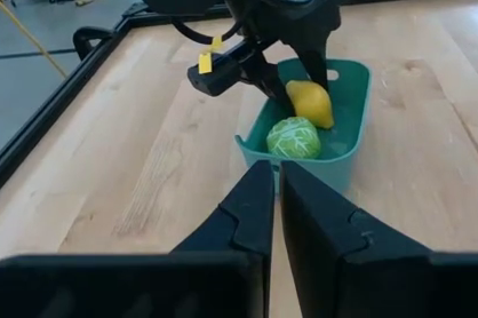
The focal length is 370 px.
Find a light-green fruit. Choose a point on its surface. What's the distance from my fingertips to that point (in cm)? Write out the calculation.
Where the fingertips would meet: pixel (278, 180), depth ≈ 11.0 cm
Light-green fruit: pixel (293, 141), depth ≈ 32.5 cm
Forward = object depth − fingertip depth = 32.5 − 11.0 = 21.5 cm
Right of the fingertips ≈ 3.3 cm
Down from the fingertips ≈ 0.3 cm
Distance = √(forward² + right² + down²) = √(21.5² + 3.3² + 0.3²) = 21.8 cm
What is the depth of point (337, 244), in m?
0.062
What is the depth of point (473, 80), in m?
0.422
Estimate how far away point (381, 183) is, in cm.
32.7
